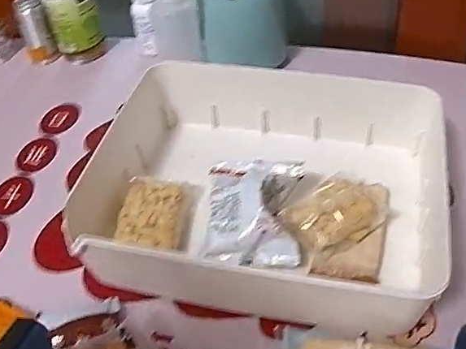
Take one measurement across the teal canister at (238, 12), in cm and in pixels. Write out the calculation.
Actual span ≈ 10.1 cm
Opposite edges: (204, 13), (284, 12)
Apparent span = √((284 - 204)² + (13 - 12)²) = 80 px
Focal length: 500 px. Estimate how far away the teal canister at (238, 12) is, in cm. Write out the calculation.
Depth = focal length × actual span / apparent span = 500 × 10.1 / 80 = 63.1 cm
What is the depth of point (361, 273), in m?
0.425
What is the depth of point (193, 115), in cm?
57.6
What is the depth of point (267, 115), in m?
0.551
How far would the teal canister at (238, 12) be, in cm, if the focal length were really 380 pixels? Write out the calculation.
Depth = focal length × actual span / apparent span = 380 × 10.1 / 80 = 48.0 cm
